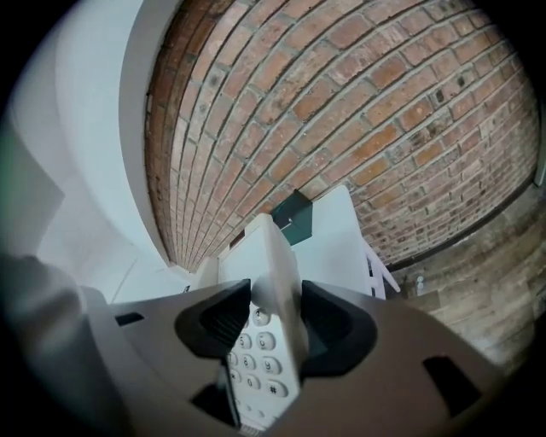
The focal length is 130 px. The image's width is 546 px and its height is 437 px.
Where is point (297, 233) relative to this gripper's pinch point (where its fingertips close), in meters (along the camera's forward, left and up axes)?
(0.229, -0.067, 0.013)

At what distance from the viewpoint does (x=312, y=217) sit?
37.9cm

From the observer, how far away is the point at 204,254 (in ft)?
3.727

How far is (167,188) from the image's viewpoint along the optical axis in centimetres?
56.5

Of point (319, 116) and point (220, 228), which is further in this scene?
point (220, 228)

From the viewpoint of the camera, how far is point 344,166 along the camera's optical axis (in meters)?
0.316

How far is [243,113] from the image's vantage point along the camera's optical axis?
27.9 cm

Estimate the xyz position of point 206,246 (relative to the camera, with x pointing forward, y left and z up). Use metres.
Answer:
(0.961, 0.547, -0.225)

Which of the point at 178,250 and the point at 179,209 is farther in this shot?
the point at 178,250

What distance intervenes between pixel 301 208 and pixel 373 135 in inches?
10.71

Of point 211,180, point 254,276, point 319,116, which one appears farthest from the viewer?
point 211,180

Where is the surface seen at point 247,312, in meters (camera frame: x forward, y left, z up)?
(0.094, 0.023, -0.080)

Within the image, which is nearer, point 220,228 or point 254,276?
point 254,276

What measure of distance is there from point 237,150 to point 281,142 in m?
0.139

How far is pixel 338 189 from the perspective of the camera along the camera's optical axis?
35.0cm

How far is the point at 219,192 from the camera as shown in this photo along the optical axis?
1.642 ft

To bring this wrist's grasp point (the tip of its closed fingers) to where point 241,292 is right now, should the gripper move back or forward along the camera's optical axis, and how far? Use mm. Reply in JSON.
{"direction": "back", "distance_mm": 21}

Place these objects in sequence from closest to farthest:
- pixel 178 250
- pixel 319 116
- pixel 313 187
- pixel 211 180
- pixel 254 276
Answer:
pixel 254 276 → pixel 319 116 → pixel 313 187 → pixel 211 180 → pixel 178 250

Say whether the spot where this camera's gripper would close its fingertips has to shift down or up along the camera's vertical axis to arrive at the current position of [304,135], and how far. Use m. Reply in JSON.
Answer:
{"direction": "up", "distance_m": 0.263}

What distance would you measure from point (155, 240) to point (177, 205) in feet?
2.581

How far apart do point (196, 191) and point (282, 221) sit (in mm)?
435

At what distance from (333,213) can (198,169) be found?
0.498m

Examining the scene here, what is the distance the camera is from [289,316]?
3.02 inches

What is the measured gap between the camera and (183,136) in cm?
35.0

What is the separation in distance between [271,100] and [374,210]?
457 millimetres

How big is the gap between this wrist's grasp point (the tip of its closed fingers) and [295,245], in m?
0.276

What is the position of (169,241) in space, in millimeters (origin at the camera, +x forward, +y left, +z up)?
(1226, 1205, -270)
